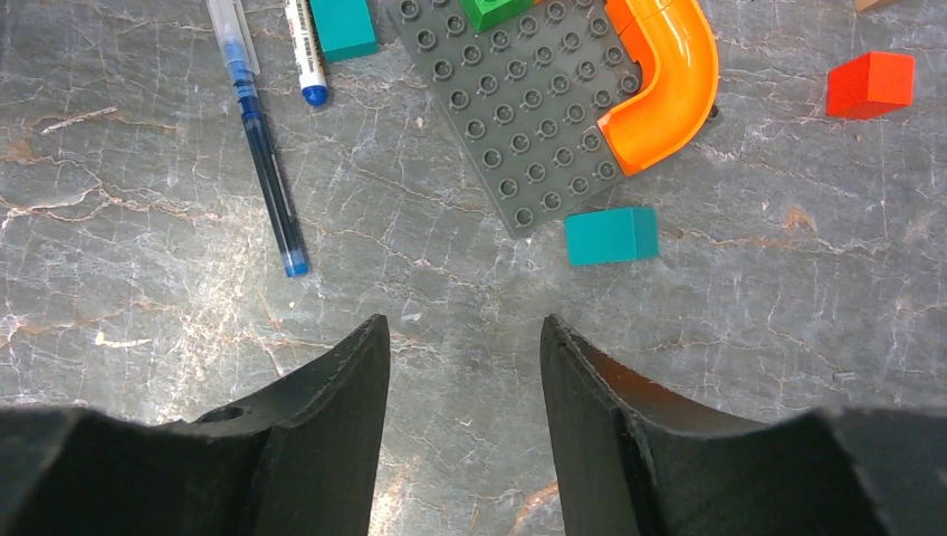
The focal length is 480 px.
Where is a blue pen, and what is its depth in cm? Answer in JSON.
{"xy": [231, 39], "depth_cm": 22.0}
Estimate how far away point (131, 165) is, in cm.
22.1
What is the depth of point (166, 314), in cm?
22.4
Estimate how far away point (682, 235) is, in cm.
25.4
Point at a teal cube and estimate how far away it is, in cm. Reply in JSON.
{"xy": [610, 235], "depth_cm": 23.0}
